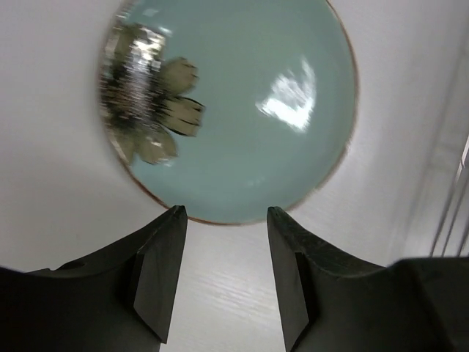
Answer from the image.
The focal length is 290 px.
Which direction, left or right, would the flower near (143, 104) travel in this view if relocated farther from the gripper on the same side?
left

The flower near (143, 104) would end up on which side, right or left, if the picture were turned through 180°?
right

